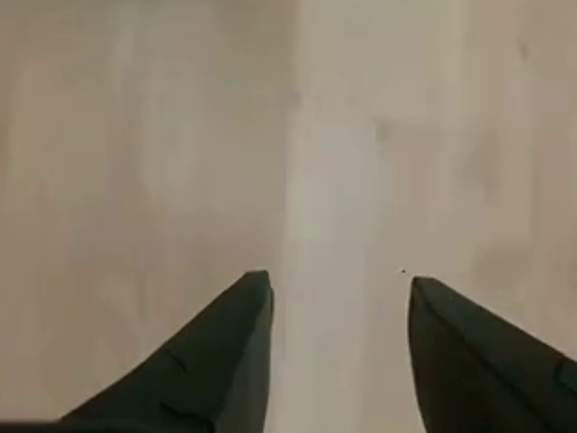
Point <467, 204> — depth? Close to 0.336 m.
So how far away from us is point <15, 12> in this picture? Somewhere near 0.295 m.
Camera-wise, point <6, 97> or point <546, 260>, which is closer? Closer: point <6, 97>
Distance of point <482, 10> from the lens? Roughly 0.339 m from the viewpoint.
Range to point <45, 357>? That's 0.297 m.
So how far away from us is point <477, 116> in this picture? That's 0.338 m.
